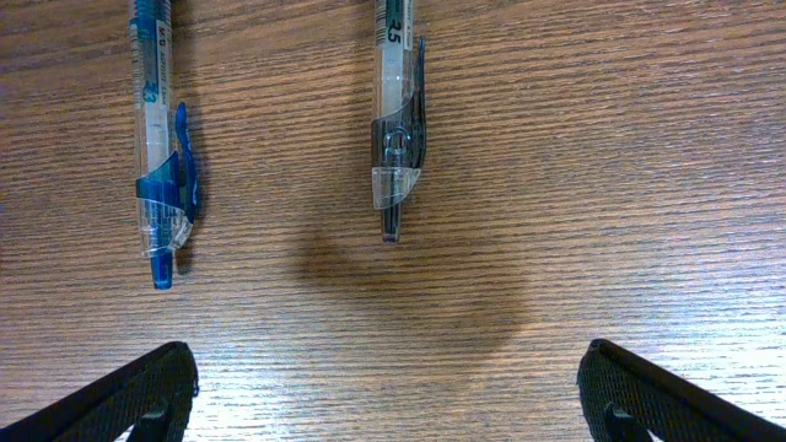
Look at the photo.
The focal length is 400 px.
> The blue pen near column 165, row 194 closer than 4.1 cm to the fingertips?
no
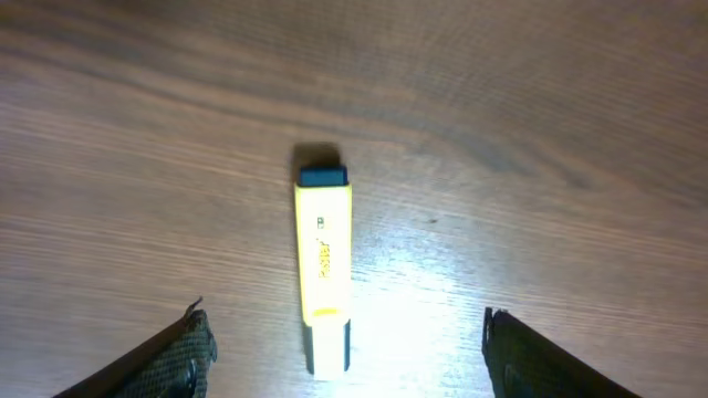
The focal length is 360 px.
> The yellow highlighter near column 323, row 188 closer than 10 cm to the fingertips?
yes
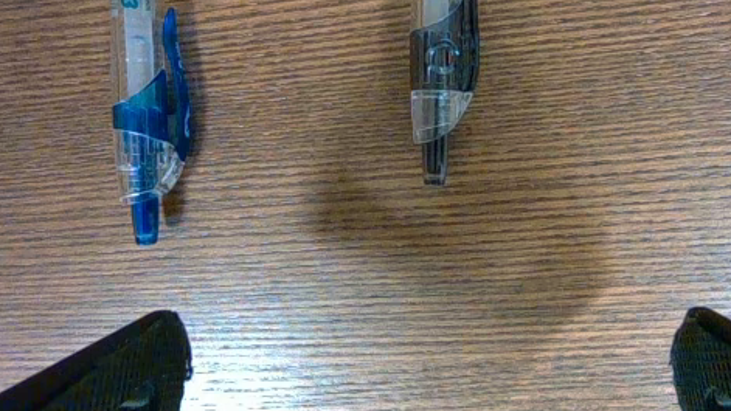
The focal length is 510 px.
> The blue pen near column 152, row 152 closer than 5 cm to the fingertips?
no
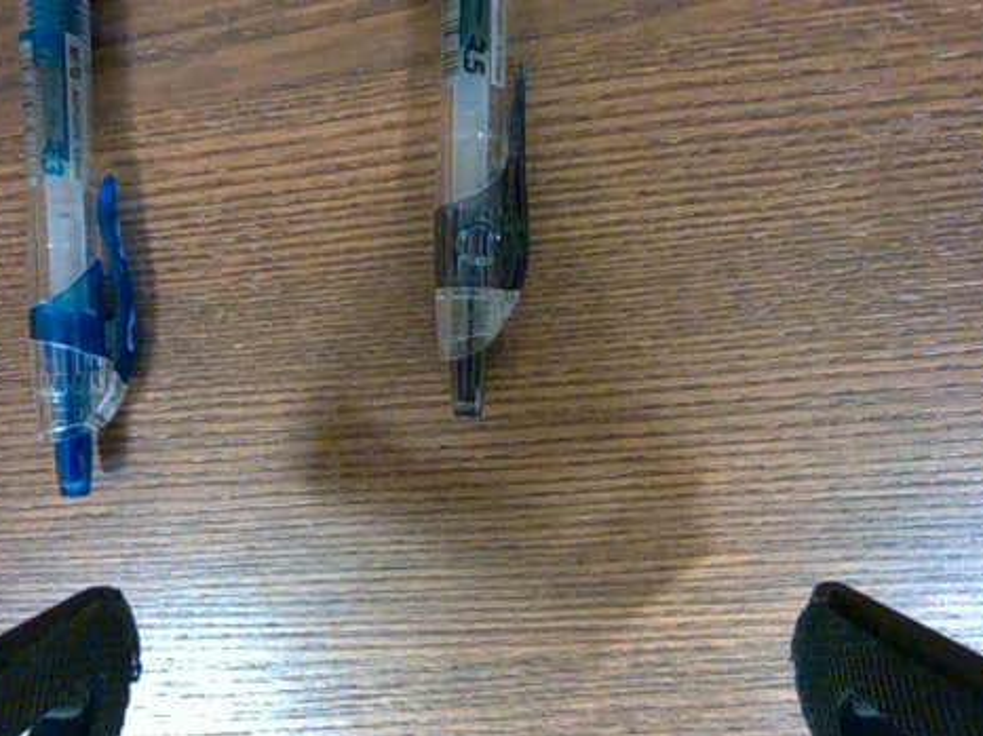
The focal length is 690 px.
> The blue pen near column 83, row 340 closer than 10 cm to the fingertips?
yes
